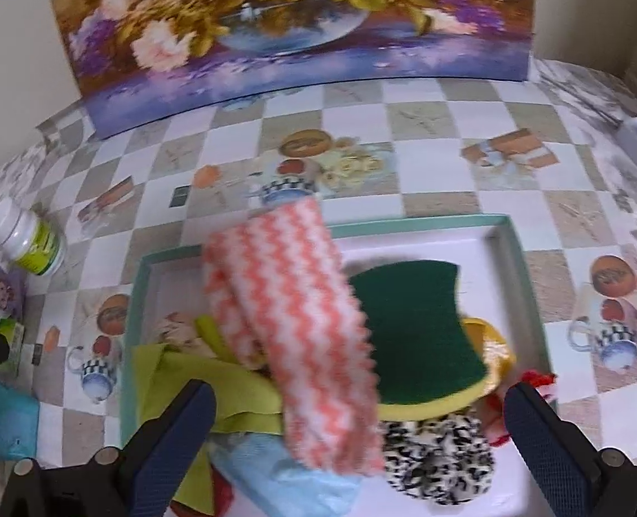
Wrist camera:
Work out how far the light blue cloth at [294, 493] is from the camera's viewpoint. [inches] 6.8 in
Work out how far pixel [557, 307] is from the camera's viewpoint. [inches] 8.5 in
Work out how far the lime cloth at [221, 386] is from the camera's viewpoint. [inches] 7.7 in
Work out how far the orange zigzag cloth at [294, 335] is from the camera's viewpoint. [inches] 6.8 in
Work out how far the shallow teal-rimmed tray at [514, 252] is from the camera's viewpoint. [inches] 8.7 in
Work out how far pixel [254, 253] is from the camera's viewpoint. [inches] 7.9 in
